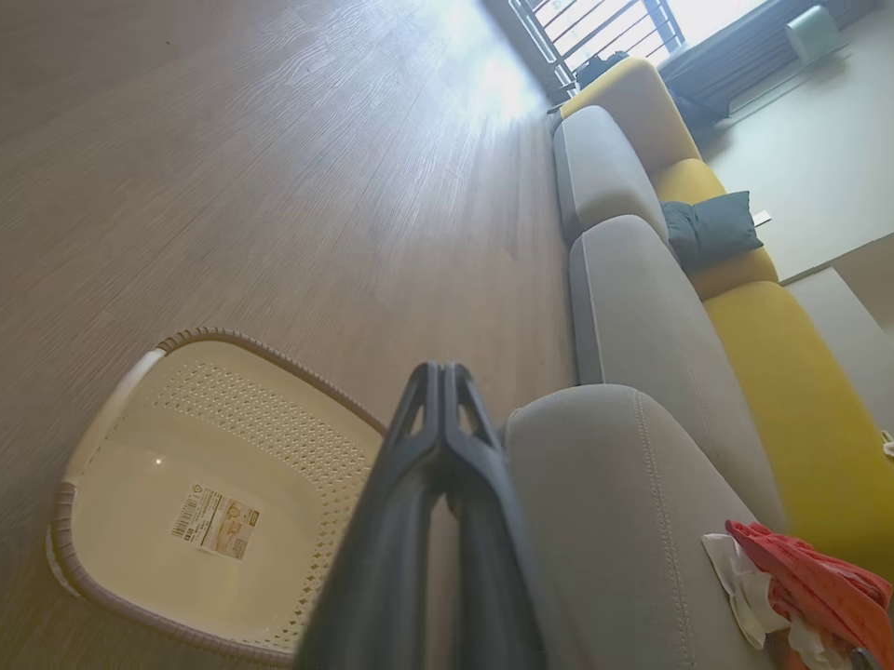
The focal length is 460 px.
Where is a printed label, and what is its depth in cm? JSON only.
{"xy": [218, 519], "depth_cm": 46.6}
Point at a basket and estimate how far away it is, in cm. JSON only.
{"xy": [222, 459], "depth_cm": 49.4}
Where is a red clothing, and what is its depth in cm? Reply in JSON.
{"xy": [826, 592], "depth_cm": 45.6}
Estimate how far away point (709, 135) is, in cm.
296.1
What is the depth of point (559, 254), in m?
1.76
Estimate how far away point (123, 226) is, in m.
0.53
